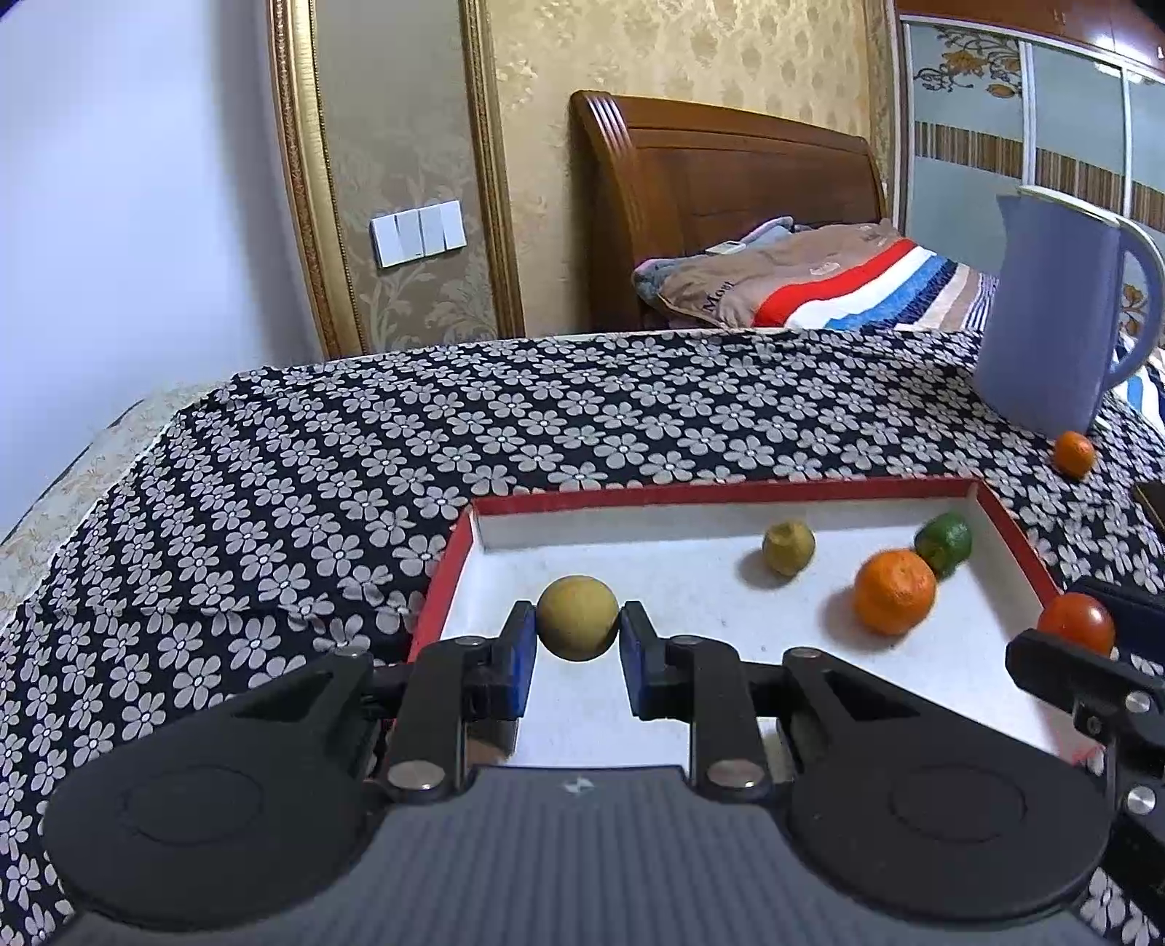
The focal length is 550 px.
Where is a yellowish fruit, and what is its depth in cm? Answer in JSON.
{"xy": [576, 612], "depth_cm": 14.5}
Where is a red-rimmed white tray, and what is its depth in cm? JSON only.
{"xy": [681, 550], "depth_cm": 29.9}
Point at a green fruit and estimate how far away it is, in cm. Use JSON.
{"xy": [944, 540], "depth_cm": 25.1}
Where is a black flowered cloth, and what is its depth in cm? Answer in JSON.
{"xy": [281, 527], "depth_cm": 35.4}
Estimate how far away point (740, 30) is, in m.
1.207
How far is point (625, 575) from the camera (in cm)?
28.9
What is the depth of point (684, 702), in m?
0.098
